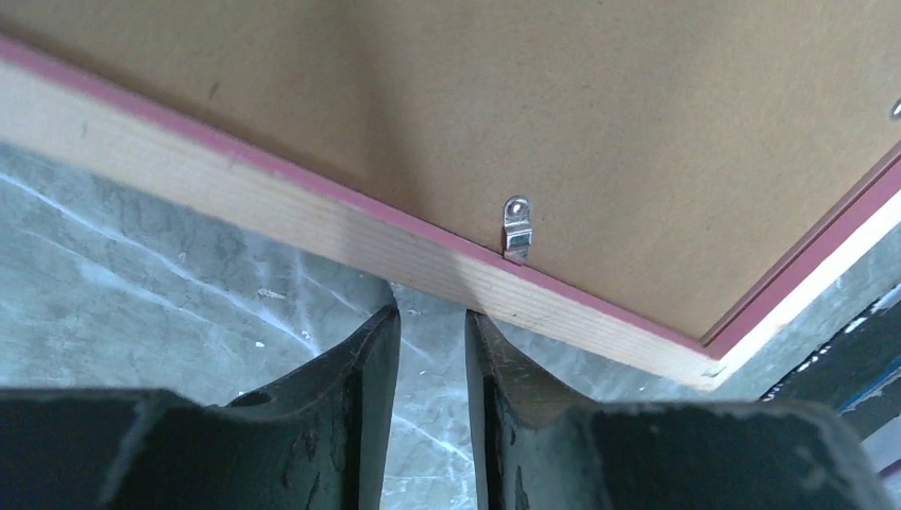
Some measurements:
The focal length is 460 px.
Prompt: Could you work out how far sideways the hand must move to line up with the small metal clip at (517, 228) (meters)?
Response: 0.026 to the right

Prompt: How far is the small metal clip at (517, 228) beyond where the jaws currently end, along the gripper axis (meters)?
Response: 0.009

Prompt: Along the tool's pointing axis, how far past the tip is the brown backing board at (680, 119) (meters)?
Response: 0.028

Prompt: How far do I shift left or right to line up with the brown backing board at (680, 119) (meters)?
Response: 0.069 to the right

